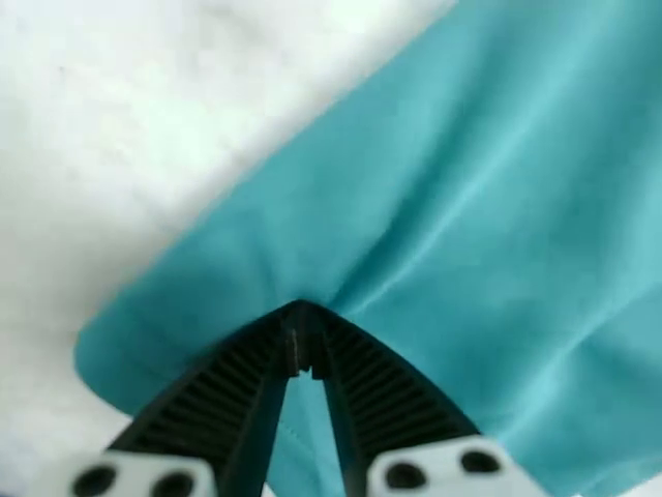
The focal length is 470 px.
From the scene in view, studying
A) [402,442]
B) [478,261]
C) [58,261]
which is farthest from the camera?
[478,261]

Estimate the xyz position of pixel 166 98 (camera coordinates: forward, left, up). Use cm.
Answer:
(9.1, 3.2, 2.9)

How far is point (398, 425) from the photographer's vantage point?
8.6cm

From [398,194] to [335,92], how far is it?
0.034 meters

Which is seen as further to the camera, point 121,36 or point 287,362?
point 287,362

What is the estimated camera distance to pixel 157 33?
86 mm

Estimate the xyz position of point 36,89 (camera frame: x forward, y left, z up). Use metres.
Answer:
(0.090, 0.056, 0.030)

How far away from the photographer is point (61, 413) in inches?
5.02

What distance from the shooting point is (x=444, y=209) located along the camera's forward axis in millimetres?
119

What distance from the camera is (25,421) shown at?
129mm

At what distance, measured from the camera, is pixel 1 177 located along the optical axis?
0.097 m

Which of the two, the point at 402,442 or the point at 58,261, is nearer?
the point at 402,442

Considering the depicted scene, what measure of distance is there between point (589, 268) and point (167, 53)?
0.395ft

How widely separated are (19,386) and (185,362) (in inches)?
1.70

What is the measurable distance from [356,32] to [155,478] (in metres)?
0.083

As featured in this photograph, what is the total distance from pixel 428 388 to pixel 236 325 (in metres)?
0.055

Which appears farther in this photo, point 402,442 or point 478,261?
point 478,261

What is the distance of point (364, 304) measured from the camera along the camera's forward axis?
0.132 m

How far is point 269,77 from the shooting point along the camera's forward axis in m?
0.090

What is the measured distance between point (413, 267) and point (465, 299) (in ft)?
0.069

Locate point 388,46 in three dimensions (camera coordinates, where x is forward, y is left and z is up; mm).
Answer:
(89, -11, 38)

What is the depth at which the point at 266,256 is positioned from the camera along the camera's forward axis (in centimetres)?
11.9

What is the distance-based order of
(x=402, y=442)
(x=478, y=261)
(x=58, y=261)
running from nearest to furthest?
(x=402, y=442) → (x=58, y=261) → (x=478, y=261)
